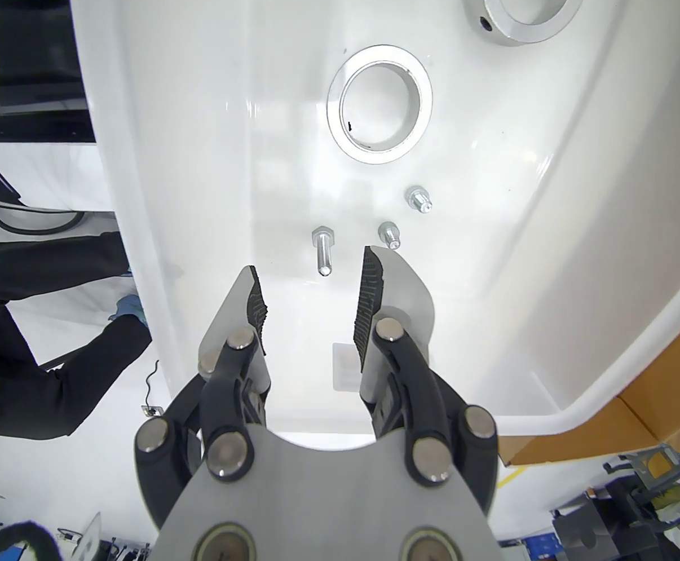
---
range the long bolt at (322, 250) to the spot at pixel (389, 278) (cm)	7.1
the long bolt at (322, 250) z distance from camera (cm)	16.4
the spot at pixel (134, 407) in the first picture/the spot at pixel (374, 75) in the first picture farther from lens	spot at pixel (134, 407) in the first picture
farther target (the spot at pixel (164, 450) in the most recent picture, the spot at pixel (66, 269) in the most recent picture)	spot at pixel (66, 269) in the most recent picture
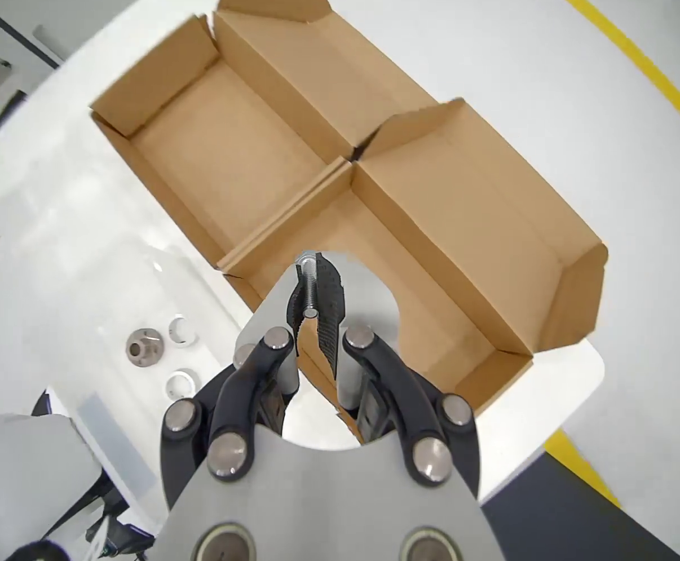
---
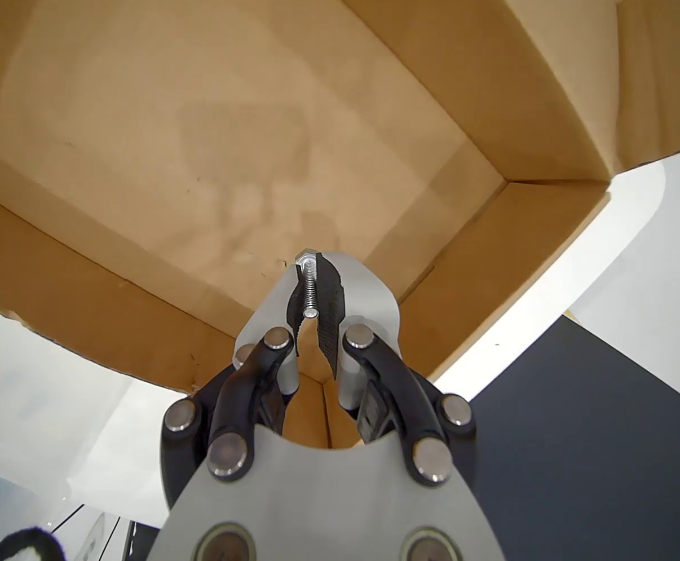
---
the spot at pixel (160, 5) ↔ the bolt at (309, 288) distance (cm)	15.5
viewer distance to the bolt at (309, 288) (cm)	12.5
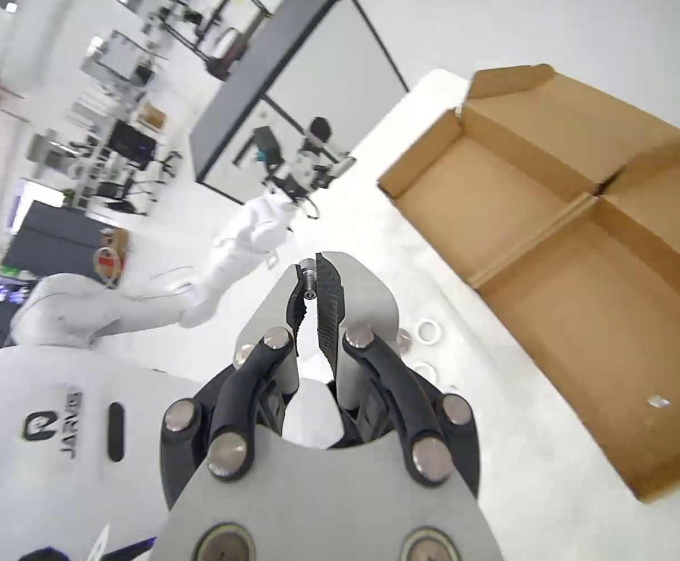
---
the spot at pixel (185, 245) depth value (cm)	258.0
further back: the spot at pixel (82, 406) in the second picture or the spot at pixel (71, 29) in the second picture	spot at pixel (71, 29) in the second picture
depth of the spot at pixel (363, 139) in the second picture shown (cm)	33.7
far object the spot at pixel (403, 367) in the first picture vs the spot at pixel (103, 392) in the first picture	spot at pixel (103, 392) in the first picture
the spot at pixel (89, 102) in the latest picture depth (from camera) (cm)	339.9
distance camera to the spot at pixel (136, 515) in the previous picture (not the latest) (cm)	28.0
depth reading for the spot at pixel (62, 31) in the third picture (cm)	11.1
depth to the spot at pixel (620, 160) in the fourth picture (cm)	35.1
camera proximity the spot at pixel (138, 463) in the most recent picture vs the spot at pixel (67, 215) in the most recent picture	spot at pixel (138, 463) in the most recent picture
